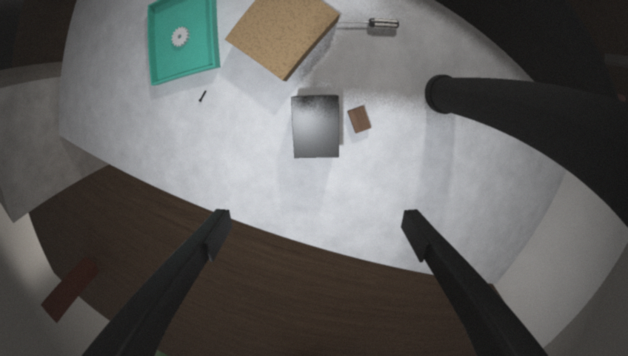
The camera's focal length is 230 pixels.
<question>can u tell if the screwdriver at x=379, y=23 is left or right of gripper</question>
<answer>right</answer>
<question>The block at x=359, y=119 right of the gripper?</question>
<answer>yes</answer>
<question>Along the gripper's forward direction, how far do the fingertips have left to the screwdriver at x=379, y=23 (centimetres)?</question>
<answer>36.0 cm</answer>
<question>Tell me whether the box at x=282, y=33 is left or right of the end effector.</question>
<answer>left</answer>
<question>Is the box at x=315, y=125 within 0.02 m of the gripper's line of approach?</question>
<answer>yes</answer>
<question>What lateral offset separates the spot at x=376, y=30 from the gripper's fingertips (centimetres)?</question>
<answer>right 12.5 cm</answer>
